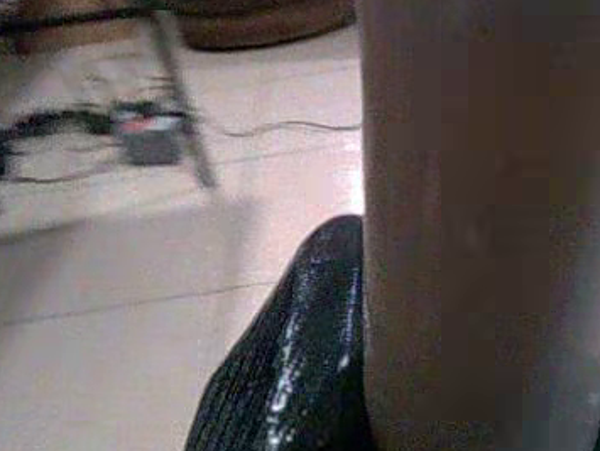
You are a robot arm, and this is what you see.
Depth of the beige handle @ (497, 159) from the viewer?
about 6.0 cm
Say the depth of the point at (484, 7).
about 5.7 cm
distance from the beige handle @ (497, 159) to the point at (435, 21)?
about 1.4 cm
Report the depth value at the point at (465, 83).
about 5.9 cm
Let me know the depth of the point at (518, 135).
about 5.9 cm
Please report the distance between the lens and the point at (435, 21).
about 5.9 cm
